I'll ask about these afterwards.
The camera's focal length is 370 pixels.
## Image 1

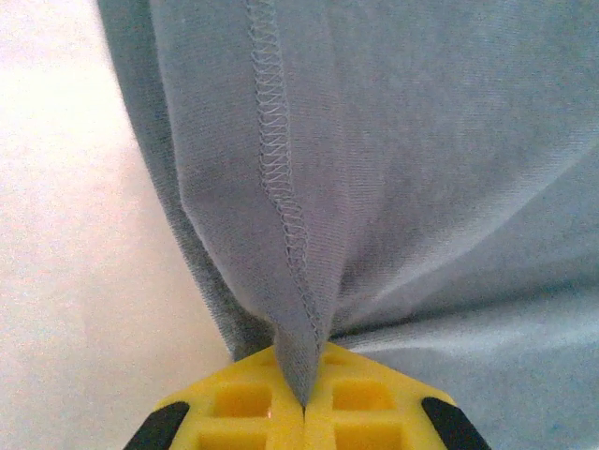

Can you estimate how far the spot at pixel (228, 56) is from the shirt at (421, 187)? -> 58 millimeters
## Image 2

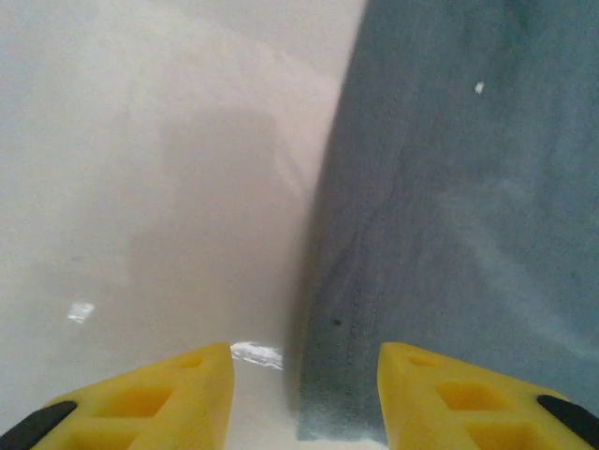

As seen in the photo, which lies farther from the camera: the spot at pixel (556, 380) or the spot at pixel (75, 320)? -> the spot at pixel (556, 380)
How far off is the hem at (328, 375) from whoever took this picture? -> 119 millimeters
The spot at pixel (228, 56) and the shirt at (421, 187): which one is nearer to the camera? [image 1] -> the spot at pixel (228, 56)
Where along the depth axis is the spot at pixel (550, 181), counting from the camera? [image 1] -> 110 millimeters
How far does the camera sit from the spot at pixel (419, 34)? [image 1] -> 93 millimeters
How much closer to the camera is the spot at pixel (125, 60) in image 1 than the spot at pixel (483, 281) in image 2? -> 48 millimeters
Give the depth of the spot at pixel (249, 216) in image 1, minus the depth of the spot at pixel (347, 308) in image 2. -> -36 millimeters
